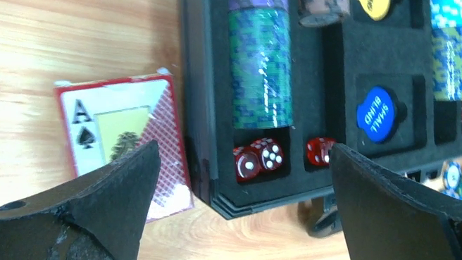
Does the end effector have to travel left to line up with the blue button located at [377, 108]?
No
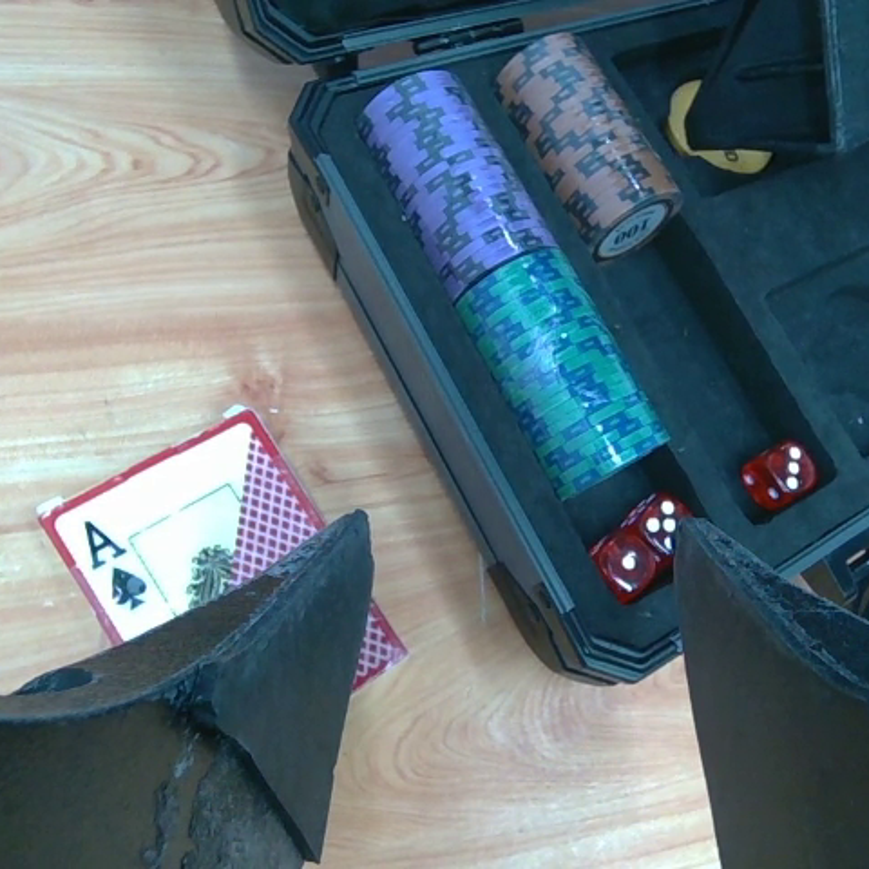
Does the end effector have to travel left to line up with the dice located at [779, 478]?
No
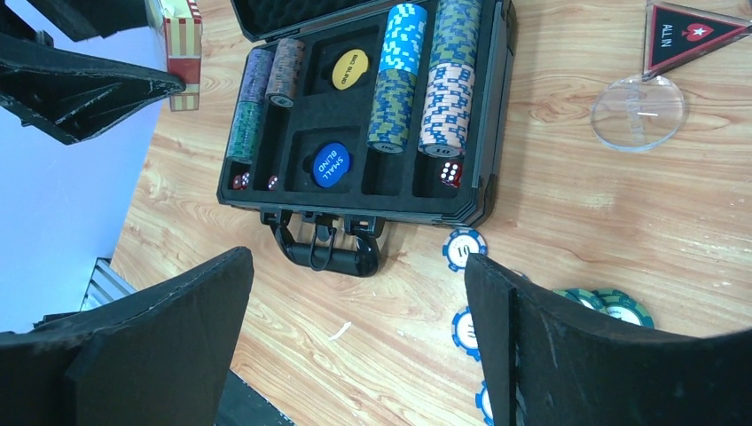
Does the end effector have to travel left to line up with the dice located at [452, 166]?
No
